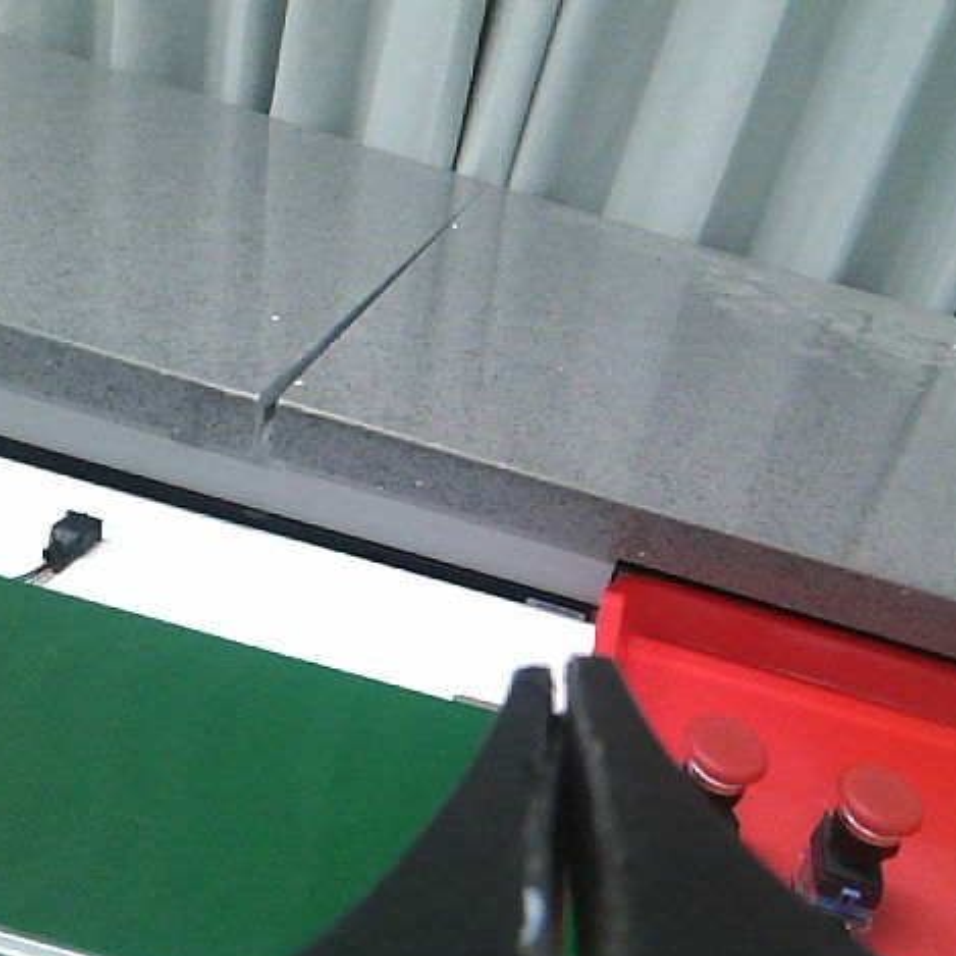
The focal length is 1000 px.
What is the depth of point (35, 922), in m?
0.311
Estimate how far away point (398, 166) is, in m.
1.081
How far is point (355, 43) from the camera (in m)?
1.098
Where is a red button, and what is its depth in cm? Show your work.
Location: (728, 753)
Edges: (687, 753), (765, 753)
Apparent size = 765 - 687 = 78 px
Real size ≈ 3.5 cm
Depth = focal length * real size / apparent size = 1000 * 3.5 / 78 = 44.9 cm
